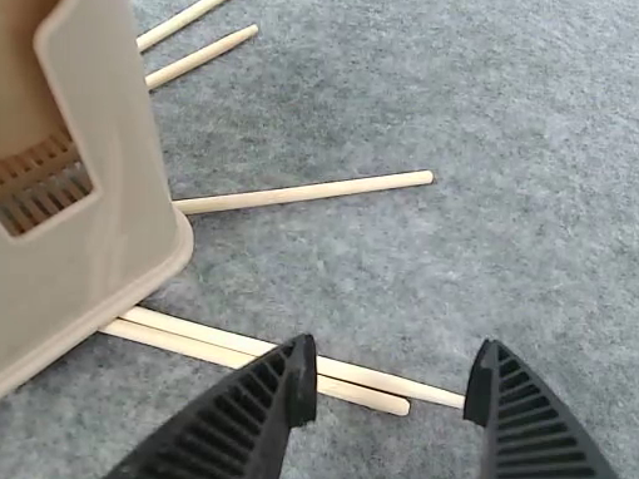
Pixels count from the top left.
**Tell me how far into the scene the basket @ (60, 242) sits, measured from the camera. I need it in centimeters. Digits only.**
15.5

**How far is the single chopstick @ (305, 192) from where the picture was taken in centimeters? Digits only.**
22.7

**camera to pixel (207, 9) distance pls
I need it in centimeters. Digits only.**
28.9

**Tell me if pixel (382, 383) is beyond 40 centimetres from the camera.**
no

